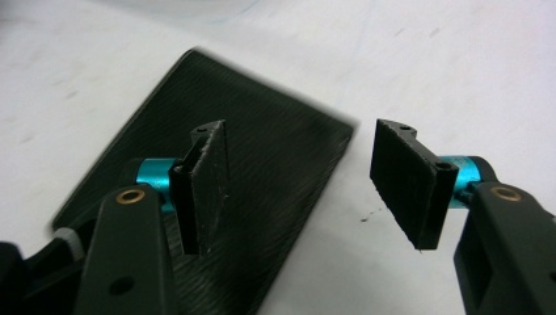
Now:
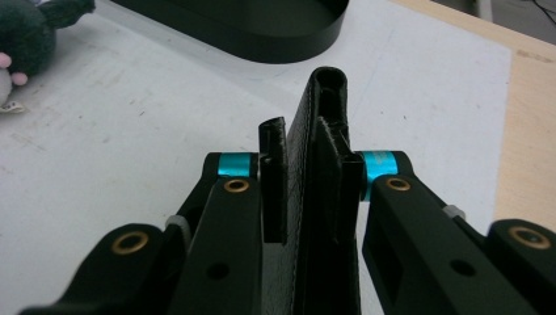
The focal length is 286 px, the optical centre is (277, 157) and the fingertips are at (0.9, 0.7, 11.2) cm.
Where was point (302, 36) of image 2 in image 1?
out of view
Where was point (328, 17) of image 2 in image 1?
out of view
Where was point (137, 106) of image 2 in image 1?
[64, 87]
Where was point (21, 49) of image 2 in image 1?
out of view
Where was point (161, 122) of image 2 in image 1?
[97, 101]
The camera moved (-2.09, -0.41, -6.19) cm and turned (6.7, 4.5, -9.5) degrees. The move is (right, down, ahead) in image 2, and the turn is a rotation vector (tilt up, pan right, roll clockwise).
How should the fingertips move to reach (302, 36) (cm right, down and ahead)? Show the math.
Match in image 1: out of view, so can't triangulate
Depth by eye ≈ 24.3 cm
Right of the camera = (x - centre x) × depth / focal length = (302 - 277) × 24.3 / 286 = 2.1 cm
Down from the camera = (y - centre y) × depth / focal length = (36 - 157) × 24.3 / 286 = -10.3 cm
From the fingertips = (right, down, depth) - fingertips = (2.1, -10.3, 24.3) - (0.9, 0.7, 11.2) = (1.2, -11.0, 13.1) cm
If I closed now, would that point be between the fingertips? no
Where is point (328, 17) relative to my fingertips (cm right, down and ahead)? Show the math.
Match in image 1: out of view, so can't triangulate
Depth by eye ≈ 29.9 cm
Right of the camera = (x - centre x) × depth / focal length = (328 - 277) × 29.9 / 286 = 5.3 cm
Down from the camera = (y - centre y) × depth / focal length = (17 - 157) × 29.9 / 286 = -14.6 cm
From the fingertips = (right, down, depth) - fingertips = (5.3, -14.6, 29.9) - (0.9, 0.7, 11.2) = (4.4, -15.3, 18.7) cm
If I closed now, would that point be between the fingertips? no
